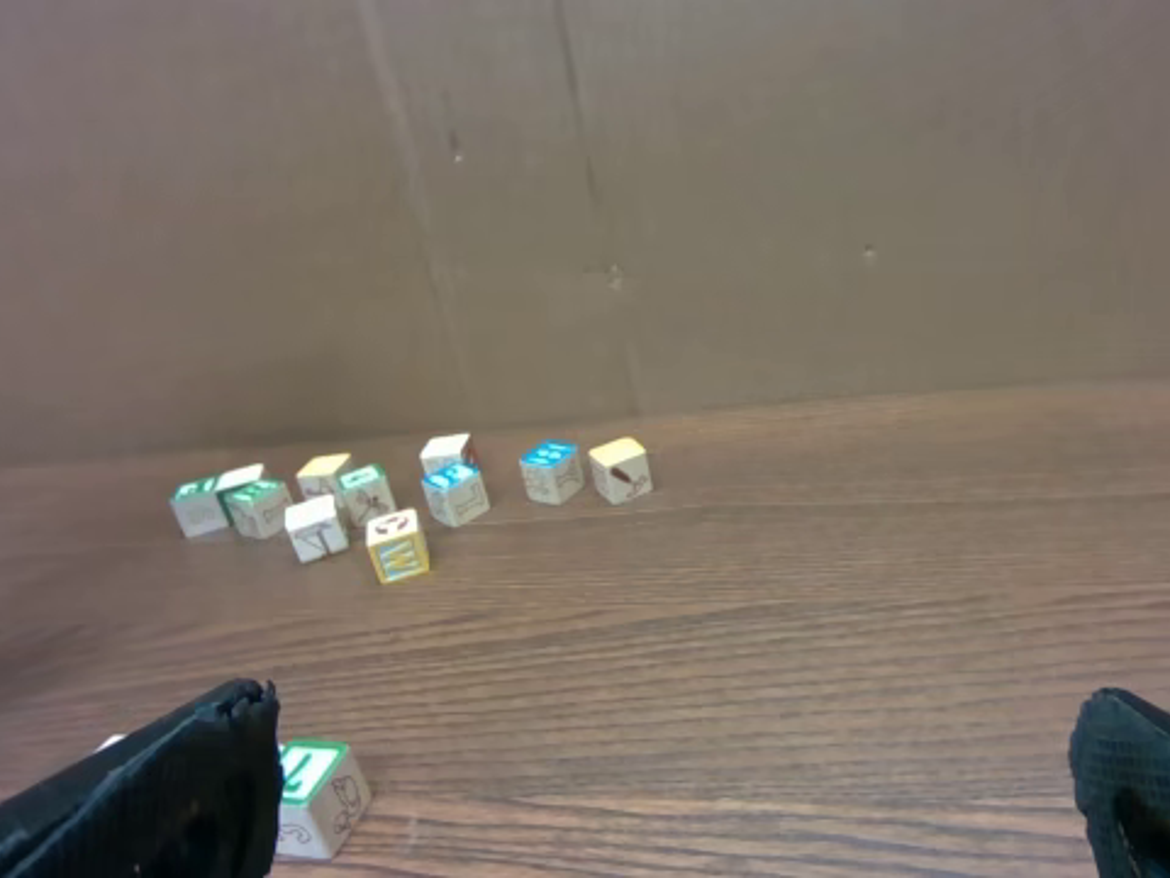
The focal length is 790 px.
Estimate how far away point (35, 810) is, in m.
0.064
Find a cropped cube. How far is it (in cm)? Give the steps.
Location: (552, 467)
Opposite edges: (522, 473), (583, 473)
Span in pixels = 583 - 522 = 61 px
Real span ≈ 4.1 cm
Depth = focal length × real span / span in pixels = 790 × 4.1 / 61 = 53.1 cm
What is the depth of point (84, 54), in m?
0.613
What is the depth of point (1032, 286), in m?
0.571
